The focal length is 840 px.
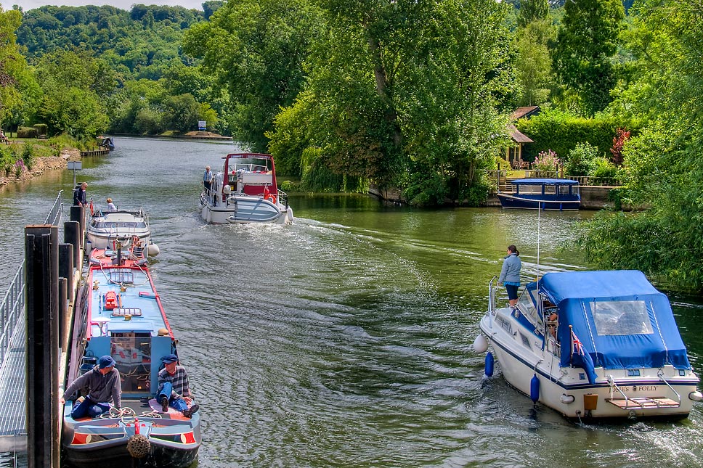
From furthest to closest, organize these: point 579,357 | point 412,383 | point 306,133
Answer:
point 306,133
point 412,383
point 579,357

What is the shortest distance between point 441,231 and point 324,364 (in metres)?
21.1

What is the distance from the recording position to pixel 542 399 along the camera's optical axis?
54.0ft

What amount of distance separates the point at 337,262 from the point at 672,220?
12227 mm

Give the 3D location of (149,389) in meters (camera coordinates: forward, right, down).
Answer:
(15.84, -3.80, 2.92)

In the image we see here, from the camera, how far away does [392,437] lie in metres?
15.4

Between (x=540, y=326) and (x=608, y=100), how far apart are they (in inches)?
2401

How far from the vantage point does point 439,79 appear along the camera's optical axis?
49.5m

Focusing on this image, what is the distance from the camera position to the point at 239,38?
7409 cm

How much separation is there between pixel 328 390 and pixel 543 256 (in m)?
16.6

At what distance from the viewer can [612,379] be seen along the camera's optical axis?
15.4 metres

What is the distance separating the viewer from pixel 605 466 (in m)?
14.0

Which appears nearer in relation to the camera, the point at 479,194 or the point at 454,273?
the point at 454,273

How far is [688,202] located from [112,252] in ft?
60.1

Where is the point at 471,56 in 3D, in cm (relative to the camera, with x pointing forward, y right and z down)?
(5031, 717, -1061)

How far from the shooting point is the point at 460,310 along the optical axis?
24.6 meters

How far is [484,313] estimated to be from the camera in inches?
949

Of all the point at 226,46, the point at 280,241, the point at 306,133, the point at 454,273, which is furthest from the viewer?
the point at 226,46

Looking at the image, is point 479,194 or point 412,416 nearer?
point 412,416

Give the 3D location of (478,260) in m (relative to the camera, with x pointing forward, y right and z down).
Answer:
(32.09, 4.84, 1.02)

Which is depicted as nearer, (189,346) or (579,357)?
(579,357)

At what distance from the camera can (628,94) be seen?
44319 mm

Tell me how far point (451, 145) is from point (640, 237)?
24.6 meters
